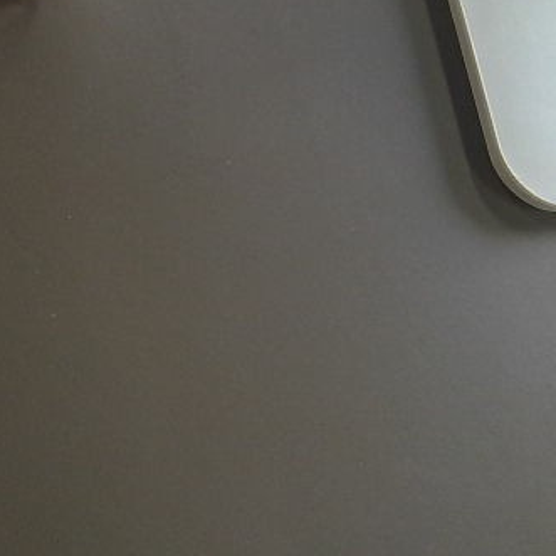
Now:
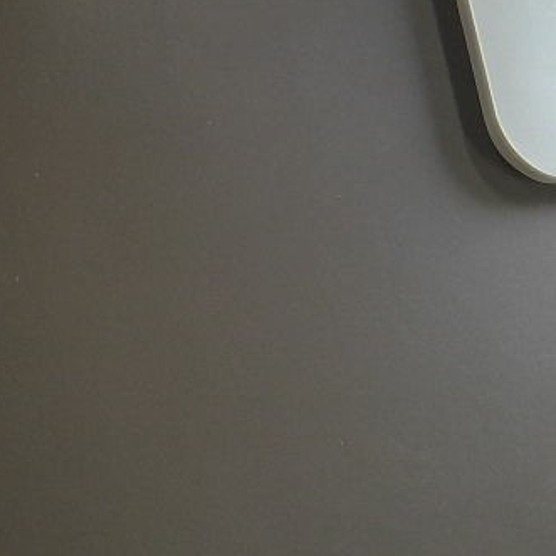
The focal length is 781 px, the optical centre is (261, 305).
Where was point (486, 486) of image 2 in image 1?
[499, 503]
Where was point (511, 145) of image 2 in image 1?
[514, 175]
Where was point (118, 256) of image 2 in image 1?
[146, 291]
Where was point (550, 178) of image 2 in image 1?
[552, 206]
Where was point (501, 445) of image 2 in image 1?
[513, 464]
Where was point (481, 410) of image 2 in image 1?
[492, 430]
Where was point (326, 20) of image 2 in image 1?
[336, 63]
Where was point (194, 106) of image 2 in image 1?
[214, 148]
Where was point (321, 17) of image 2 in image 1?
[331, 60]
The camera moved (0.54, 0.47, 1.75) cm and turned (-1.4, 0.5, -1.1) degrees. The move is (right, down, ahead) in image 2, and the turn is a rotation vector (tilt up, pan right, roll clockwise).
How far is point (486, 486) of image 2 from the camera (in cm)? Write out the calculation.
Same point in image 1: (499, 503)
Lens distortion: small
Corrected for the turn = (499, 503) rotated by (1.4, -0.5, 1.1) degrees = (487, 487)
Parallax in x = 487 - 486 = 1 px, too small to triangulate
Estimated depth: about 33.0 cm
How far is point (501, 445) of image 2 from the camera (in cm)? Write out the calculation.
Same point in image 1: (513, 464)
Lens distortion: small
Corrected for the turn = (513, 464) rotated by (1.4, -0.5, 1.1) degrees = (501, 449)
Parallax in y = 449 - 445 = 4 px, too small to triangulate
Estimated depth: about 33.7 cm
